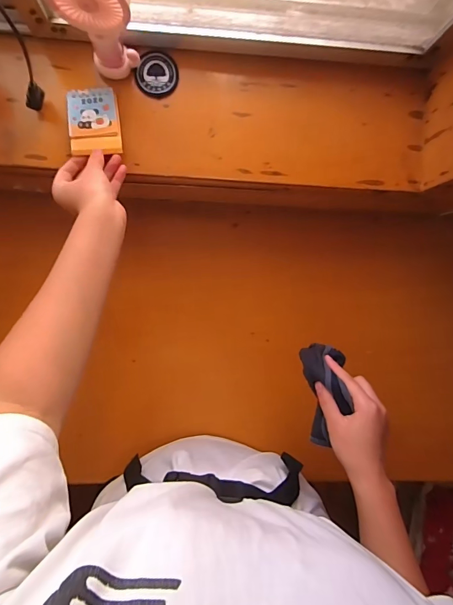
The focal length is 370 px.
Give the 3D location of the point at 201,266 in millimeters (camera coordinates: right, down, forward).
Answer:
(-46, -62, 664)

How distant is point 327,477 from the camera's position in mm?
651

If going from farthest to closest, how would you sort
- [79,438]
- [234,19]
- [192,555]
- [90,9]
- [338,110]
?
1. [79,438]
2. [338,110]
3. [234,19]
4. [90,9]
5. [192,555]

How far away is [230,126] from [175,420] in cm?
49.7

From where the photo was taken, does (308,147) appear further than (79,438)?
No

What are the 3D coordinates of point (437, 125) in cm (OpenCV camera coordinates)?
(28.8, -24.2, 51.9)

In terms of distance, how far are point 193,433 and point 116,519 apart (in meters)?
0.423

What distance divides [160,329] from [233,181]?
0.938ft

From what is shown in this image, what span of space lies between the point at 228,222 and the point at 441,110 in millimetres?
339

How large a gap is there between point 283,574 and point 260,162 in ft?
1.542

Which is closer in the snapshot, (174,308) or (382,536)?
(382,536)

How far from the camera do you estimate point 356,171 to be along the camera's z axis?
1.800 feet

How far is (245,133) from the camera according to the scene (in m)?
0.526

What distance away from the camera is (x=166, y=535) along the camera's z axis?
0.248 meters

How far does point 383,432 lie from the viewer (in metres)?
0.451

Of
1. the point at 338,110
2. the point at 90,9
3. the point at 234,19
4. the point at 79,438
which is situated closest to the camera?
the point at 90,9

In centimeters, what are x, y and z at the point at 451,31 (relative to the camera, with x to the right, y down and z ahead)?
(27.8, -33.5, 47.4)

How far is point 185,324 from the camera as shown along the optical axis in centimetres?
67.3

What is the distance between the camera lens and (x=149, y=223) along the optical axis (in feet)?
2.050

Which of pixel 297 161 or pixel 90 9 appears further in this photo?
pixel 297 161

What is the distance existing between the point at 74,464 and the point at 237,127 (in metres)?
0.578

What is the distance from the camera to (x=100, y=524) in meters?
0.263

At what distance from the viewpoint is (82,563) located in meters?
0.212
